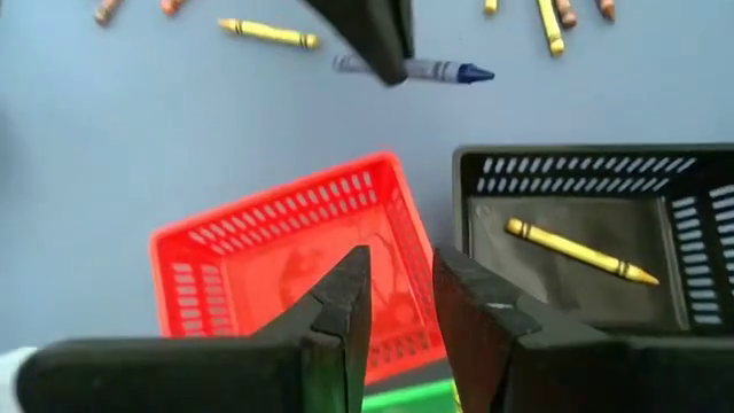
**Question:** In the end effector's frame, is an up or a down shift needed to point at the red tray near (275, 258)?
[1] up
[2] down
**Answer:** 2

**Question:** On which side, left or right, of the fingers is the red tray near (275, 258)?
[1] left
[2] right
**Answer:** 1

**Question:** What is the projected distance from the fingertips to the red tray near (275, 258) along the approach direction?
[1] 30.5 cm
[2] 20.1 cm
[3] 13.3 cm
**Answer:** 3

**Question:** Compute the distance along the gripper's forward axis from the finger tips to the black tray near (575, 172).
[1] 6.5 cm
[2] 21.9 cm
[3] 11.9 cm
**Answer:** 3

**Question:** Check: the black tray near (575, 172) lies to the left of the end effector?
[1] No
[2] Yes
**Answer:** 1

